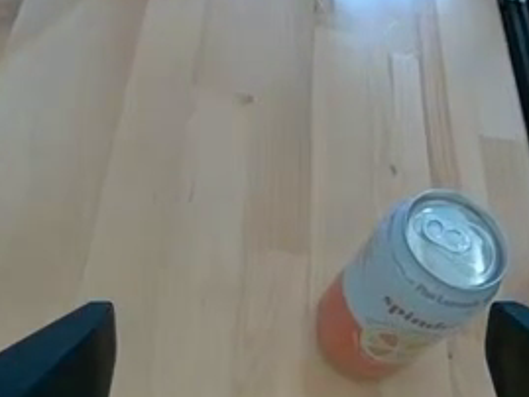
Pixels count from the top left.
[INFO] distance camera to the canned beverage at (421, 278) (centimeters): 29.4
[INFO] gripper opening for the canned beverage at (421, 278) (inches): 2.4
